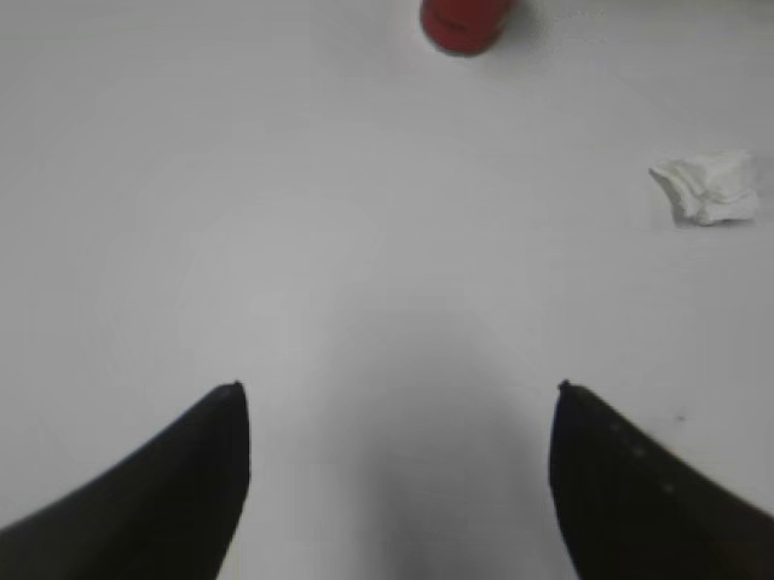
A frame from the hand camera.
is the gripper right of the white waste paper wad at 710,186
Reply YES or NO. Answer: NO
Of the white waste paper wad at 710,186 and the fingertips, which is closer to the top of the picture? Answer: the white waste paper wad at 710,186
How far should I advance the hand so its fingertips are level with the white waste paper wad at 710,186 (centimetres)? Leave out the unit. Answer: 24.9
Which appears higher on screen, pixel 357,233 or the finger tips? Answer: pixel 357,233
